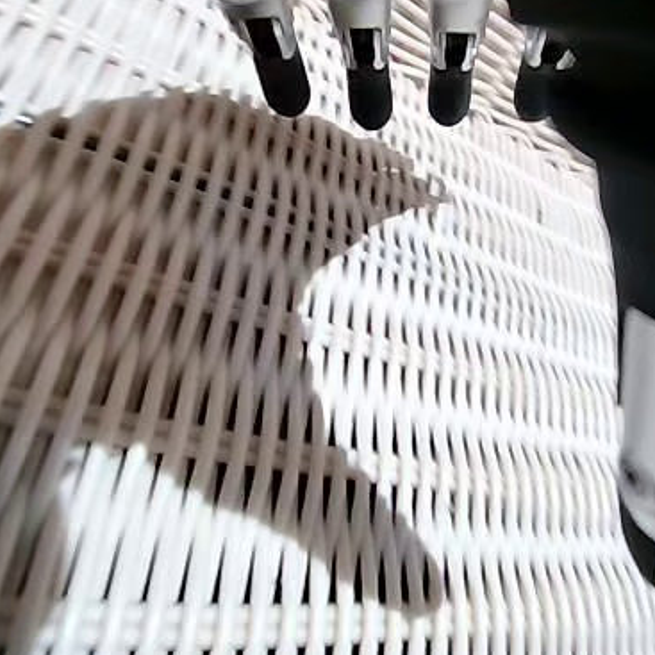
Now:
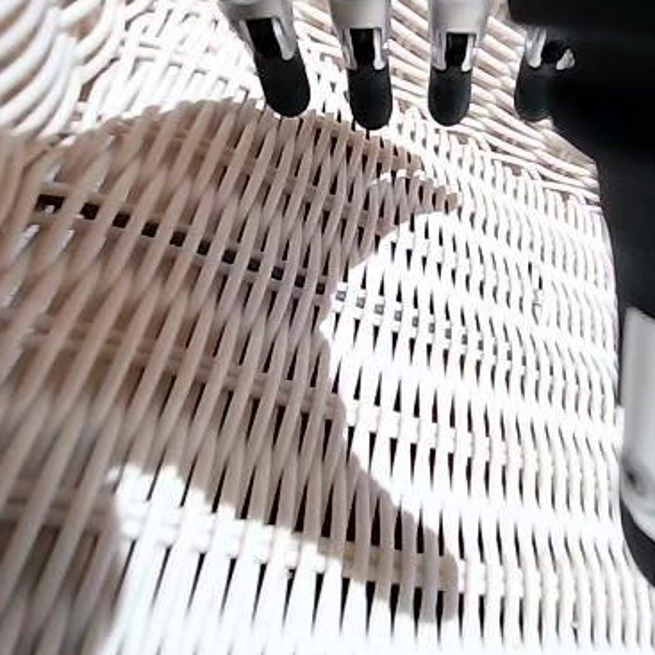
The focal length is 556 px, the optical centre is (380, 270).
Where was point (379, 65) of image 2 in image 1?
on the gripper
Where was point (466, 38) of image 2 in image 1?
on the gripper
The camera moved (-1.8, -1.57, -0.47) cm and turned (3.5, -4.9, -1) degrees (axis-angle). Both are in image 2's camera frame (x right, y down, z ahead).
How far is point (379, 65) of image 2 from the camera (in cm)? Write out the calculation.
Same point in image 1: it moves with the camera, so can't triangulate
Depth by eye ≈ 14.5 cm
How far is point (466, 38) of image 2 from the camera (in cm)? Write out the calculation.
Same point in image 1: it moves with the camera, so can't triangulate
Depth by eye ≈ 13.9 cm
